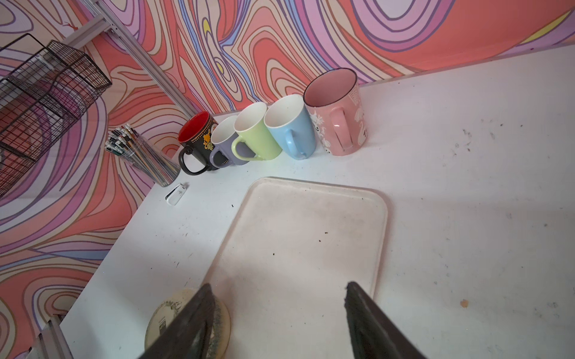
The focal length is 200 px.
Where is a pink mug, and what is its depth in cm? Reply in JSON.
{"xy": [334, 86], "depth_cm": 34.9}
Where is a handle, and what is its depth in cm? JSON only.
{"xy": [338, 116], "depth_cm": 28.9}
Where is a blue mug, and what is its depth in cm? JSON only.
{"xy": [284, 115], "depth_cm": 41.3}
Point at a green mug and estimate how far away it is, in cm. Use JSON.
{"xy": [254, 135], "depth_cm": 40.7}
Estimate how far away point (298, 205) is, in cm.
36.6
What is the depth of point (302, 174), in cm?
40.6
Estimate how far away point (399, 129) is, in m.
0.357
